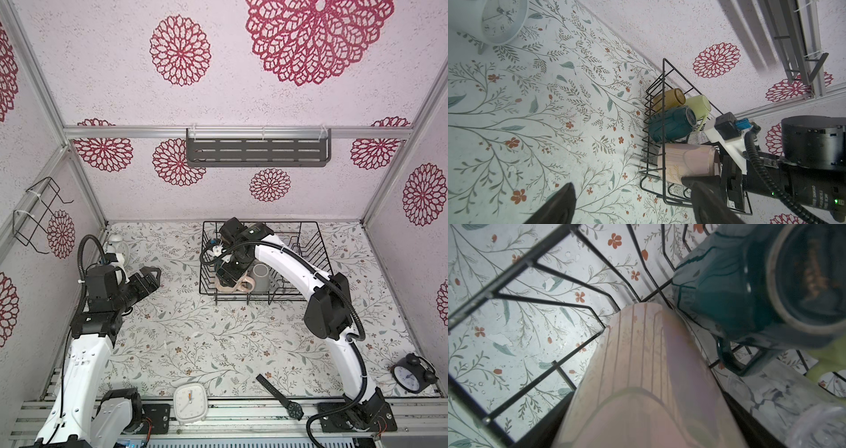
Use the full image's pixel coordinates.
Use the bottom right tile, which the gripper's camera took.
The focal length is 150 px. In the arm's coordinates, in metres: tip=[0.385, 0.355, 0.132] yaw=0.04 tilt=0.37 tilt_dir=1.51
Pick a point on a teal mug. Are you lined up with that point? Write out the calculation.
Teal mug: pixel (737, 285)
Where the gripper would land: (646, 348)
Gap right in the picture ≈ 0.039 m
Gap up in the picture ≈ 0.067 m
Picture right, in the arm's axes = (cos(yaw), sin(yaw)) = (cos(0.04), sin(0.04)) = (0.999, 0.040)
Picture up, in the arm's axes = (-sin(yaw), cos(yaw)) = (-0.040, 0.999)
Move = gap right × picture right + gap up × picture up = 0.039 × (0.999, 0.040) + 0.067 × (-0.040, 0.999) = (0.036, 0.068) m
Target = tip + move = (0.385, 0.355) + (0.036, 0.068) = (0.421, 0.423) m
Length of the move = √(0.036² + 0.068²) = 0.077 m
Lined up (within 0.02 m)? 0.077 ≥ 0.02, so no
